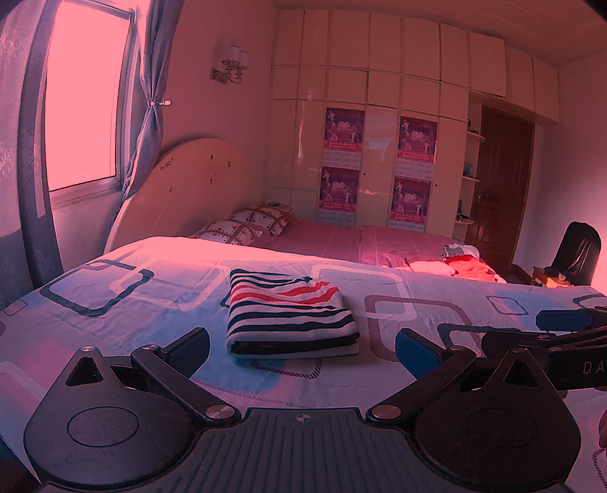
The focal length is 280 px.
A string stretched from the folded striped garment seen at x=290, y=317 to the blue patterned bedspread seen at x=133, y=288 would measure 0.43 m.
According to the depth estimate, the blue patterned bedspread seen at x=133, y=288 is 0.63 m from the camera.
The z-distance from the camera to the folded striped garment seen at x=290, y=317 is 0.49 m.
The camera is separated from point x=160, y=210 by 1.37 m.
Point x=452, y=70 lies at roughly 2.15 m from the camera.
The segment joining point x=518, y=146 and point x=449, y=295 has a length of 3.45 m.
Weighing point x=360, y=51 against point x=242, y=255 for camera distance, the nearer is point x=242, y=255.
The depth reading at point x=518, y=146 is 2.65 m.
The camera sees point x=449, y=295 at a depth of 0.71 m.
